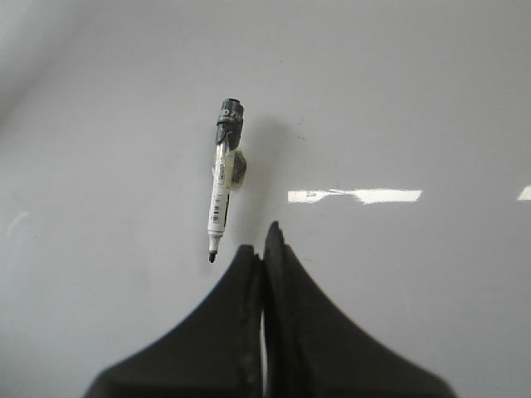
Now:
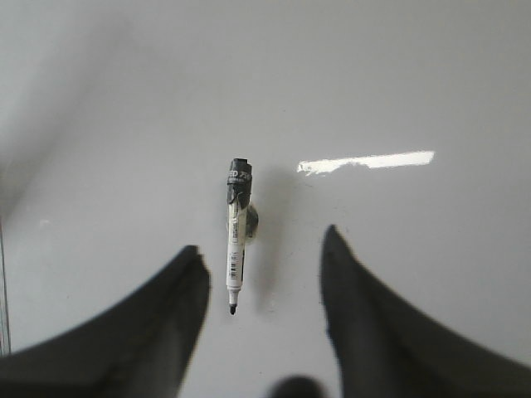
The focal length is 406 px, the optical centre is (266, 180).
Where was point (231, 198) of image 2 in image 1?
[219, 137]
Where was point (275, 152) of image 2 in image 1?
[269, 101]
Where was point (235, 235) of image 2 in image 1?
[221, 177]
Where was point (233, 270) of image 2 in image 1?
[216, 214]
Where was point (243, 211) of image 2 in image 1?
[231, 153]
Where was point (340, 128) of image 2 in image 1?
[336, 83]
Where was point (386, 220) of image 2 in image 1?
[377, 178]
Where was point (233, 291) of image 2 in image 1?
[214, 236]
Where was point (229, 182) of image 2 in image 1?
[219, 122]
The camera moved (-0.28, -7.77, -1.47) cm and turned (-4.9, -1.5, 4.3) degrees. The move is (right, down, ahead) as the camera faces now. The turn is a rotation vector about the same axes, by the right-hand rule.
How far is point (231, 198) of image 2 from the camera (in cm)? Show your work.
In image 1: (219, 137)
Lens distortion: small
With the camera's turn undone = (219, 137) rotated by (4.9, 1.5, -4.3) degrees = (225, 105)
Parallax in y = 105 - 198 = -93 px
Pixels from centre = 105 - 180 = -75 px
Depth = (focal length × move down - pixels from centre × move ahead) / parallax = (406 × (-7.77) - (-75) × (-1.47)) / (-93) = (-3154.62 - 110.25) / (-93) = -3264.87 / (-93) = 35.1 cm
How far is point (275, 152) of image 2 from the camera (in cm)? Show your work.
In image 1: (269, 101)
Lens distortion: small
With the camera's turn undone = (269, 101) rotated by (4.9, 1.5, -4.3) degrees = (272, 64)
Parallax in y = 64 - 152 = -88 px
Pixels from centre = 64 - 180 = -116 px
Depth = (focal length × move down - pixels from centre × move ahead) / parallax = (406 × (-7.77) - (-116) × (-1.47)) / (-88) = (-3154.62 - 170.52) / (-88) = -3325.14 / (-88) = 37.8 cm
